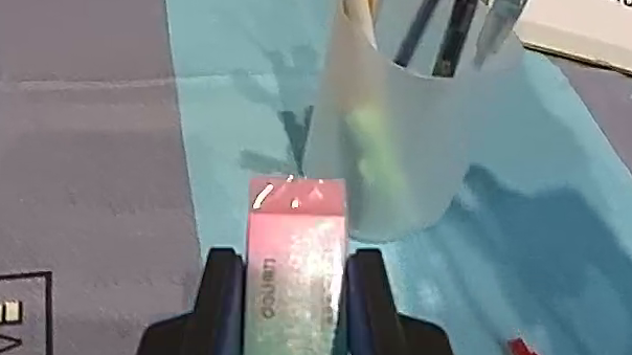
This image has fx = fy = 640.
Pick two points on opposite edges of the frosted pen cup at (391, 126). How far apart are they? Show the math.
Real size ~ 6.9 cm
Opposite edges: (314, 109), (477, 147)
Size in the image = sqrt((477 - 314)**2 + (147 - 109)**2) = 167 px
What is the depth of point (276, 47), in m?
0.375
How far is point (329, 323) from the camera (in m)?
0.114
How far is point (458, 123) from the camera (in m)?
0.239
